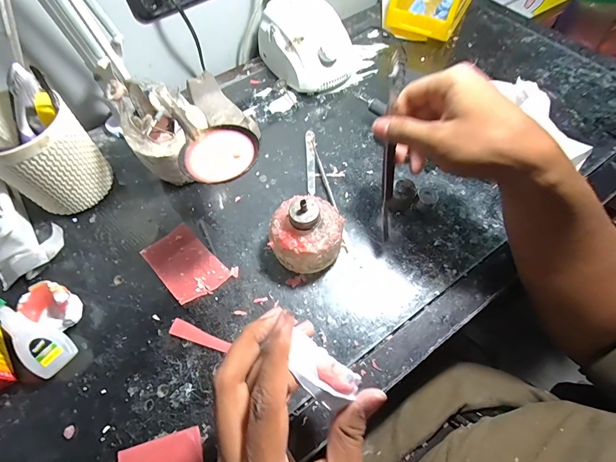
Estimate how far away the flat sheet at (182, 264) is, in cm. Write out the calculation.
Opposite edges: (166, 235), (212, 293)
Actual span ≈ 7.9 cm
Span in the image = sqrt((212 - 166)^2 + (293 - 235)^2) = 74 px
Focal length ≈ 330 px
Distance = focal length * actual span / span in the image = 330 * 7.9 / 74 = 35.2 cm
